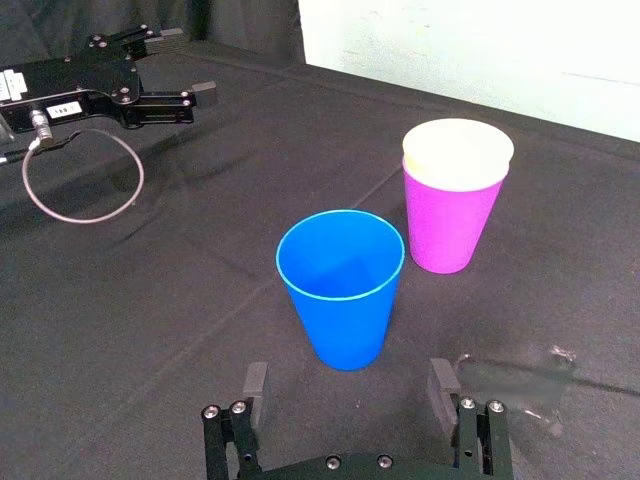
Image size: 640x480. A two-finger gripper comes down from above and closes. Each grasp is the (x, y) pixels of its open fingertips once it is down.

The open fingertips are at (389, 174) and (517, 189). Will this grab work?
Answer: Yes

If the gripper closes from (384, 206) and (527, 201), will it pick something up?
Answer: Yes

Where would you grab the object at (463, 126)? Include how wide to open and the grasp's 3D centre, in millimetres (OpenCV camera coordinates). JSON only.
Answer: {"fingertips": [[384, 178], [520, 194]], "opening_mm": 85, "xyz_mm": [81, -39, 254]}

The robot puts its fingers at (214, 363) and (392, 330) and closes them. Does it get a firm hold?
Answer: No

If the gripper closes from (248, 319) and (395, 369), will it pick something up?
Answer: No

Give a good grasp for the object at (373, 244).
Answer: [[266, 293], [421, 280]]

